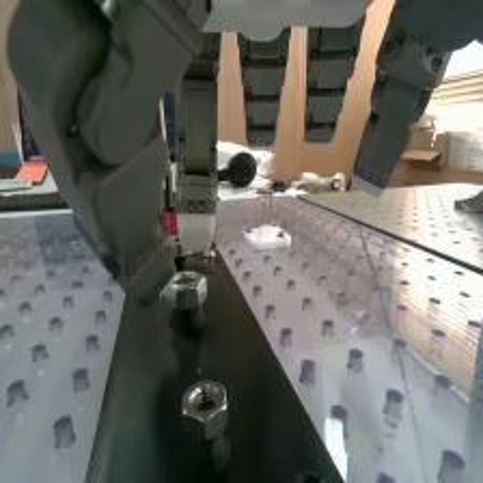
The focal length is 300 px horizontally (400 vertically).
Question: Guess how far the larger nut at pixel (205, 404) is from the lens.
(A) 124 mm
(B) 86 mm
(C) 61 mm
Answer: (B)

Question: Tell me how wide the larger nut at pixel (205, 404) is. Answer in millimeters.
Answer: 13 mm

